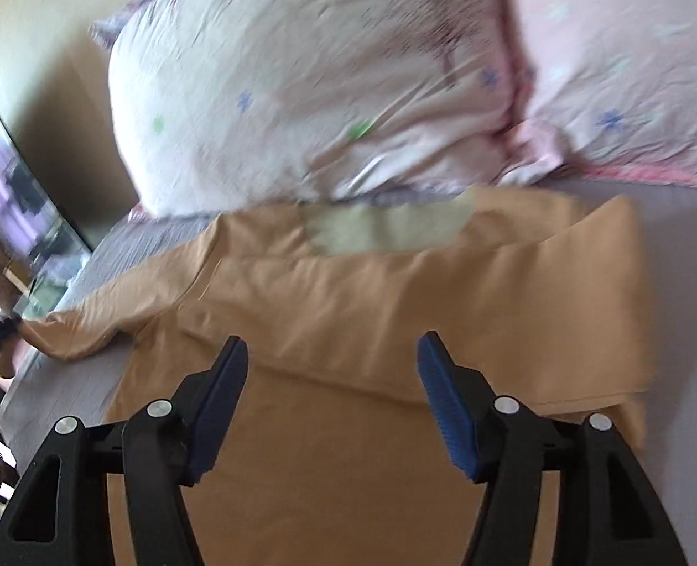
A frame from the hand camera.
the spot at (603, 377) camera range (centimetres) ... 15.5
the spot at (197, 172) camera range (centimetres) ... 35.0
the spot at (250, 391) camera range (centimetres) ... 23.2
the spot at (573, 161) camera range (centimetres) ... 25.9
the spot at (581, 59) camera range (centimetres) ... 18.2
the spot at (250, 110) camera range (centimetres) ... 28.6
